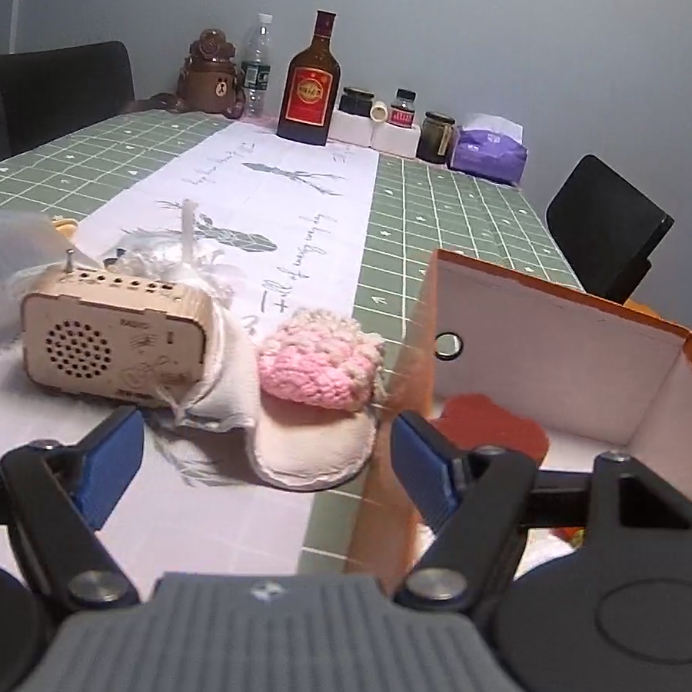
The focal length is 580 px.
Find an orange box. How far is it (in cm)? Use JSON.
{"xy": [604, 374], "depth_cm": 37.0}
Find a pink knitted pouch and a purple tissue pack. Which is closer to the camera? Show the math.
Pink knitted pouch: pixel (317, 360), depth ≈ 36.4 cm
Purple tissue pack: pixel (489, 148), depth ≈ 107.2 cm
Depths: 36.4 < 107.2
Answer: pink knitted pouch
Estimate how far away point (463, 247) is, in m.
0.73
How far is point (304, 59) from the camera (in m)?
1.00
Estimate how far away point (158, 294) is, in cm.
34.2
